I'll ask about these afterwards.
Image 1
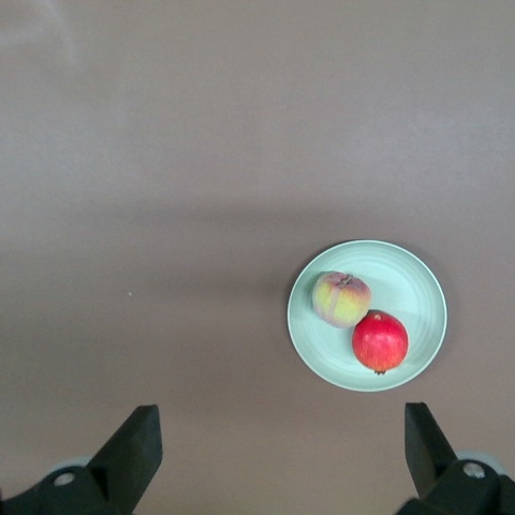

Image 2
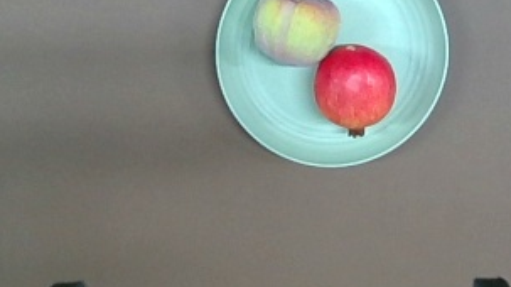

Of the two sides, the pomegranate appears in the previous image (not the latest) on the right.
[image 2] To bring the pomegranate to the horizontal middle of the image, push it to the left.
